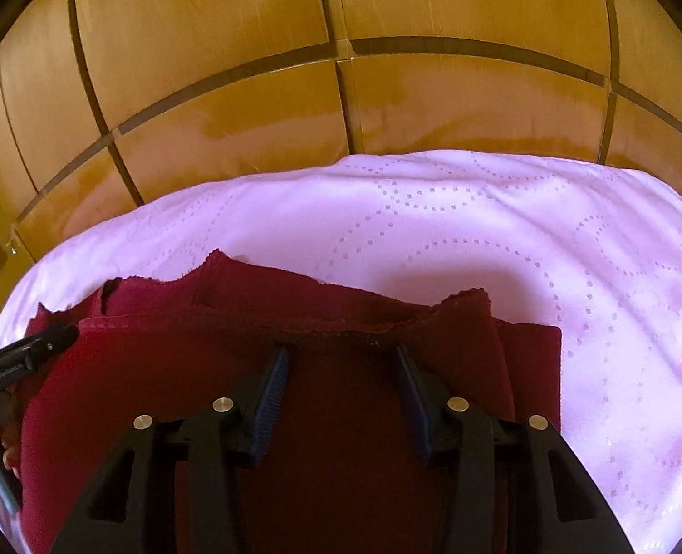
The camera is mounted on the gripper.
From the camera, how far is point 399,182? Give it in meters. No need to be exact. 0.22m
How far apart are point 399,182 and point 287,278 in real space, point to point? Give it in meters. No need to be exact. 0.13m
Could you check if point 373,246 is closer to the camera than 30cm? Yes
